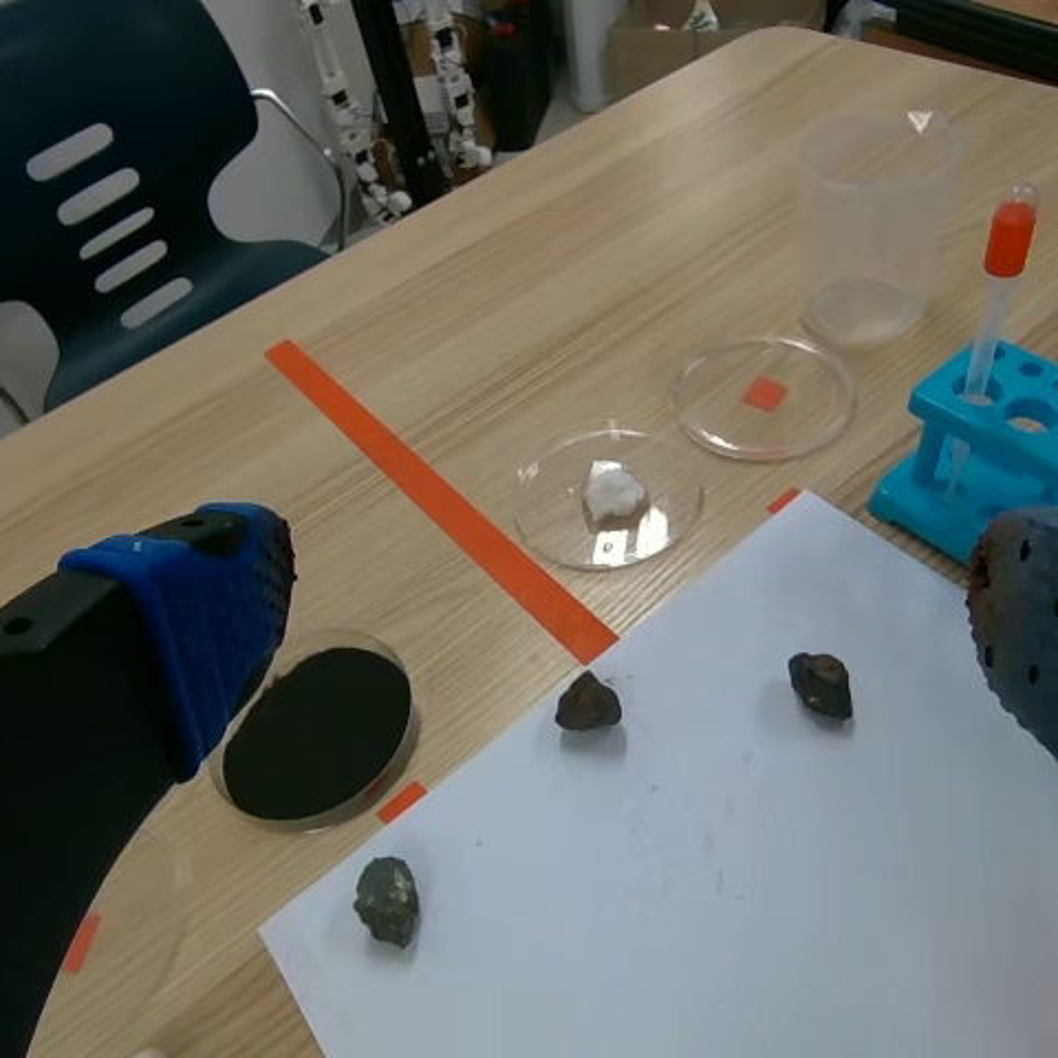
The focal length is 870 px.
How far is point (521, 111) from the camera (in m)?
2.176
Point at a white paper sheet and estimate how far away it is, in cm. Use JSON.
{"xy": [719, 876], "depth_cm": 29.9}
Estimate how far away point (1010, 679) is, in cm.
10.0
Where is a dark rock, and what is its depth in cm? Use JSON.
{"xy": [386, 898], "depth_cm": 29.3}
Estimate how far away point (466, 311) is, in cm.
54.2
